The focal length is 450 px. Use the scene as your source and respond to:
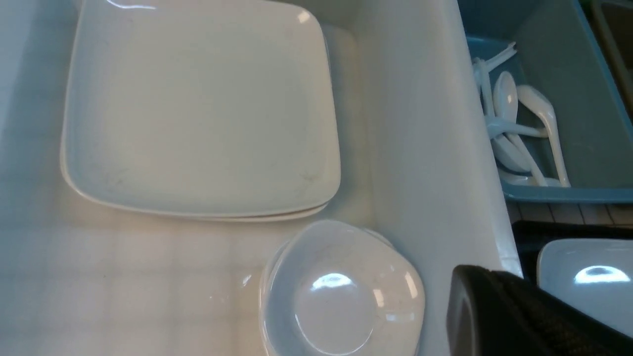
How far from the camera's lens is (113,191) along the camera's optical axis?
0.358 m

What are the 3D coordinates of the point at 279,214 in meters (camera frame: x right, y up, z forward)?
(-0.034, -0.027, 0.392)

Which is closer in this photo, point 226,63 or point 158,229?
point 158,229

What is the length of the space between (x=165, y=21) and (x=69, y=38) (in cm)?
9.2

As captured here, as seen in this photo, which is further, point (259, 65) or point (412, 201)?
point (259, 65)

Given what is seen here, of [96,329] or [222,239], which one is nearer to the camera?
[96,329]

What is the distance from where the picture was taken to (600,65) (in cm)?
52.9

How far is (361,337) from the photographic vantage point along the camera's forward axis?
1.166ft

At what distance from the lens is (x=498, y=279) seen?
105 mm

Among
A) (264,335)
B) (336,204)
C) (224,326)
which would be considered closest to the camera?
(264,335)

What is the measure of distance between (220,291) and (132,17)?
0.271 meters

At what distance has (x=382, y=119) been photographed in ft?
1.510

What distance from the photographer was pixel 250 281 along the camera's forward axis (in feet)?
1.264

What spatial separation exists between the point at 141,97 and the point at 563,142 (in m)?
0.490

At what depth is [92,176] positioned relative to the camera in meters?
0.356

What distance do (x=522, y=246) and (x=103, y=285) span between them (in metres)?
0.415

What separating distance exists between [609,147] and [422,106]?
0.270 m

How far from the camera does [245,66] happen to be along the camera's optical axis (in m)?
0.454

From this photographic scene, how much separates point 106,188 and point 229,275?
0.399ft

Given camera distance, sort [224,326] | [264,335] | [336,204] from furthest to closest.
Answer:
[336,204]
[224,326]
[264,335]

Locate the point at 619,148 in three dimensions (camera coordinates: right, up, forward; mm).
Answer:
(338, 39, 503)

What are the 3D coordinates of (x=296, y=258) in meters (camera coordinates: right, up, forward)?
(-0.017, -0.059, 0.353)

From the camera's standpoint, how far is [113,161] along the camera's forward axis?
14.63 inches
